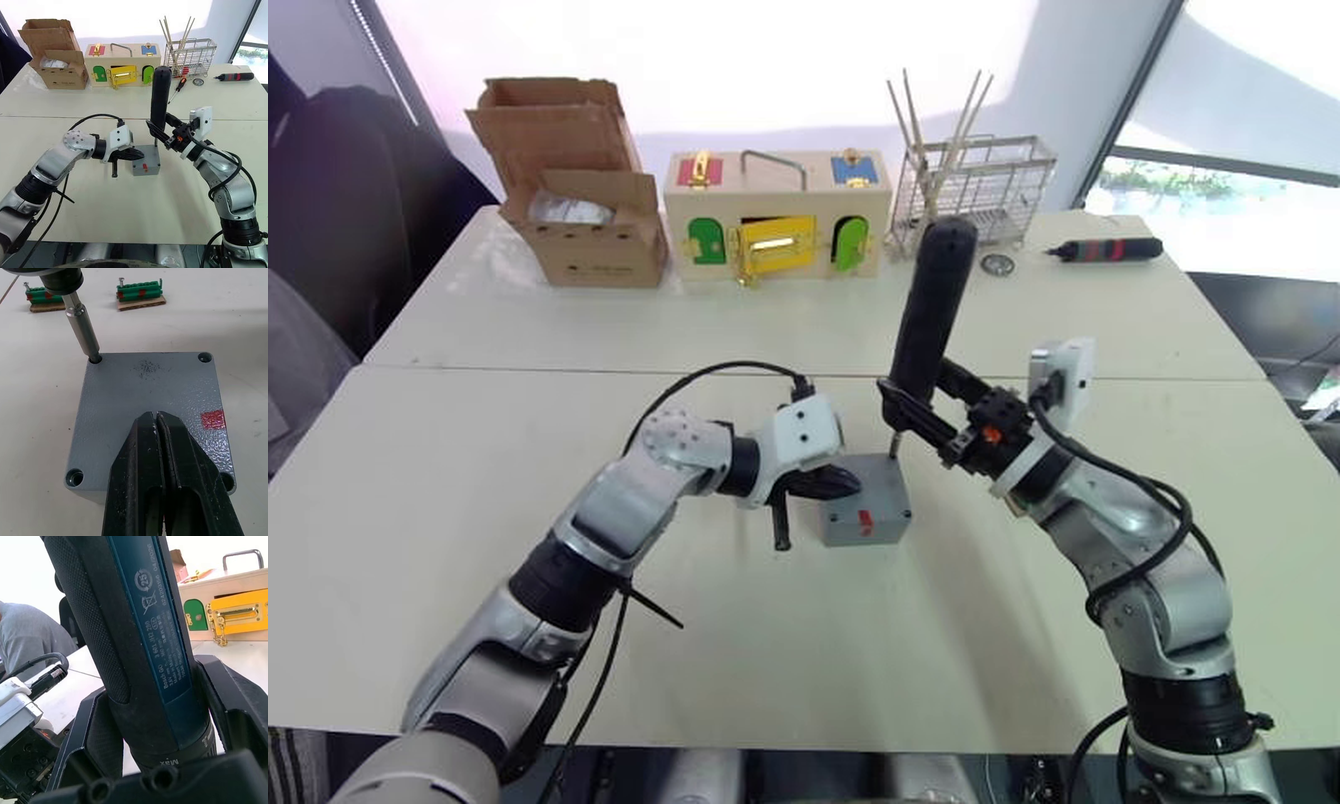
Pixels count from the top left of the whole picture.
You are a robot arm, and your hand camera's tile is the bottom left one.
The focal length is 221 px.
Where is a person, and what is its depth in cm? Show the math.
Location: (15, 636)
Endpoints: (4, 667), (23, 604)
Apparent size = √((23 − 4)² + (667 − 604)²) = 66 px
True size ≈ 27.2 cm
Distance from the camera = focal length × true size / apparent size = 221 × 27.2 / 66 = 91.1 cm
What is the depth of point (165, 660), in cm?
6.5
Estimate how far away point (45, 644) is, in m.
0.892
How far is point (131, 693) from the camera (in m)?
0.067
